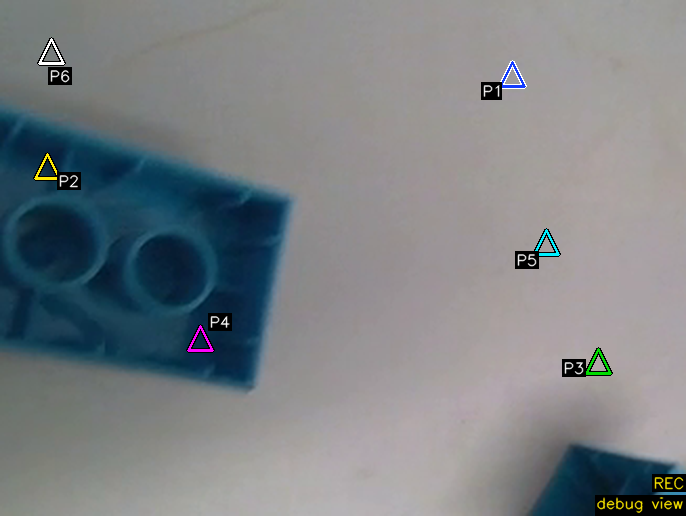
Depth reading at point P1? about 18.7 cm
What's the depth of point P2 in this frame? about 12.4 cm
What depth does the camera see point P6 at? about 14.3 cm
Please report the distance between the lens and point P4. about 13.1 cm
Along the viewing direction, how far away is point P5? about 18.9 cm
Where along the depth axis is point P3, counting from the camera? about 19.6 cm
